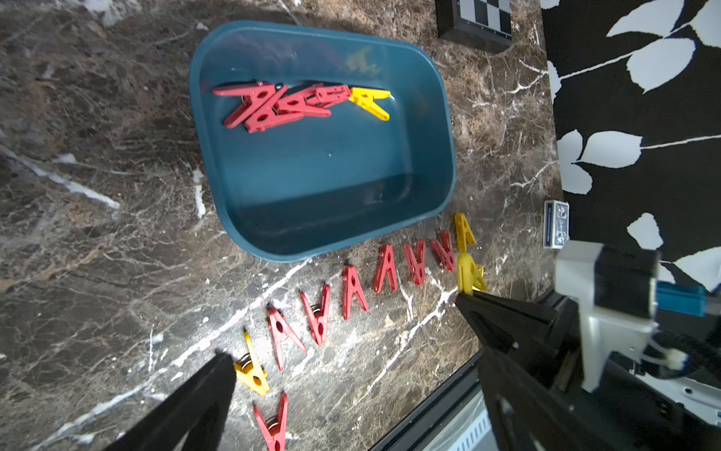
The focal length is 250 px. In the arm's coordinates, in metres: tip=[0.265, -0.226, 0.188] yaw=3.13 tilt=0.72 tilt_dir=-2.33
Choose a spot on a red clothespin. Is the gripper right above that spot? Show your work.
Red clothespin: at (281, 331)
Where the gripper would land: (261, 282)
Error right in the image ≈ 0.018 m
Error up in the image ≈ -0.044 m
Image right, in the arm's axes = (cos(yaw), sin(yaw)) = (cos(3.13), sin(3.13)) = (-1.000, 0.012)
Image up, in the arm's axes = (-sin(yaw), cos(yaw)) = (-0.012, -1.000)
Move = error right × image right + error up × image up = 0.018 × (-1.000, 0.012) + (-0.044) × (-0.012, -1.000) = (-0.017, 0.044) m
Target = tip + move = (0.265, -0.226) + (-0.017, 0.044) = (0.248, -0.182) m
Distance to move = √((-0.017)² + 0.044²) = 0.047 m
Lined up (within 0.02 m)? 0.047 ≥ 0.02, so no
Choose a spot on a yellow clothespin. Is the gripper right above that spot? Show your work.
Yellow clothespin: at (364, 96)
Where the gripper would land: (261, 282)
Error right in the image ≈ 0.108 m
Error up in the image ≈ 0.191 m
Image right, in the arm's axes = (cos(yaw), sin(yaw)) = (cos(3.13), sin(3.13)) = (-1.000, 0.012)
Image up, in the arm's axes = (-sin(yaw), cos(yaw)) = (-0.012, -1.000)
Move = error right × image right + error up × image up = 0.108 × (-1.000, 0.012) + 0.191 × (-0.012, -1.000) = (-0.110, -0.190) m
Target = tip + move = (0.265, -0.226) + (-0.110, -0.190) = (0.155, -0.416) m
Distance to move = √((-0.110)² + (-0.190)²) = 0.220 m
Lined up (within 0.02 m)? 0.220 ≥ 0.02, so no
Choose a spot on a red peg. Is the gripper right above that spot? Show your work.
Red peg: at (351, 284)
Where the gripper would land: (261, 282)
Error right in the image ≈ 0.093 m
Error up in the image ≈ -0.009 m
Image right, in the arm's axes = (cos(yaw), sin(yaw)) = (cos(3.13), sin(3.13)) = (-1.000, 0.012)
Image up, in the arm's axes = (-sin(yaw), cos(yaw)) = (-0.012, -1.000)
Move = error right × image right + error up × image up = 0.093 × (-1.000, 0.012) + (-0.009) × (-0.012, -1.000) = (-0.093, 0.010) m
Target = tip + move = (0.265, -0.226) + (-0.093, 0.010) = (0.172, -0.216) m
Distance to move = √((-0.093)² + 0.010²) = 0.094 m
Lined up (within 0.02 m)? 0.094 ≥ 0.02, so no
